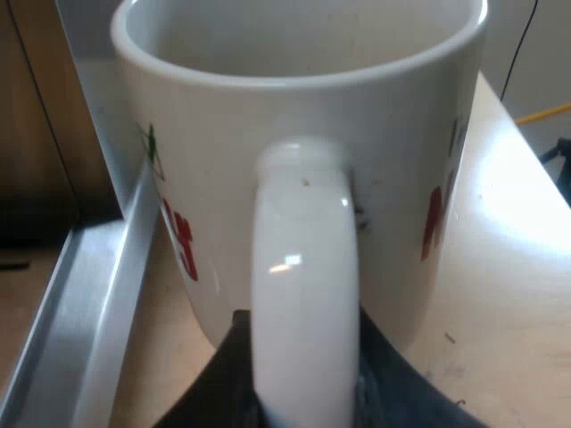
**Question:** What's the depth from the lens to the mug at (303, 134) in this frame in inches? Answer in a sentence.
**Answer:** Its depth is about 4in.

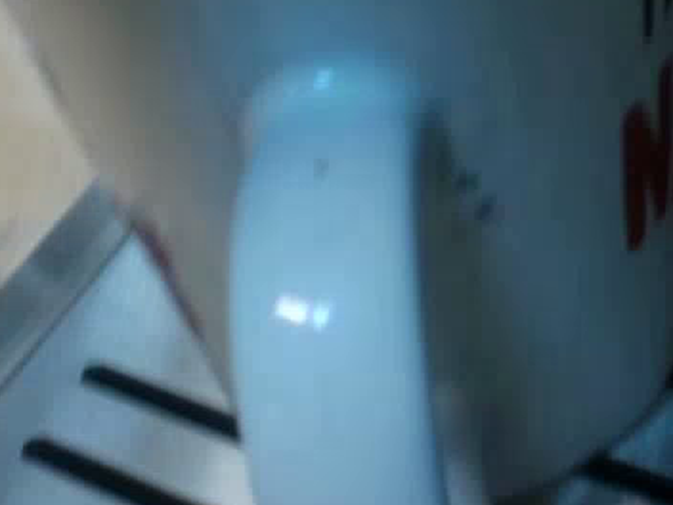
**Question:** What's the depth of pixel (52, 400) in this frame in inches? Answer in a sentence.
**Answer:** Its depth is about 8in.

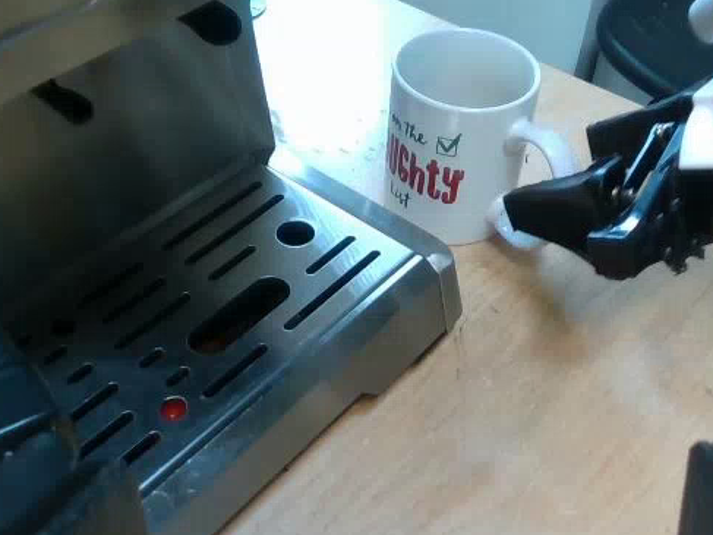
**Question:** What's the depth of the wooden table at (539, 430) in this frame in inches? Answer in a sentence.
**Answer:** Its depth is about 17in.

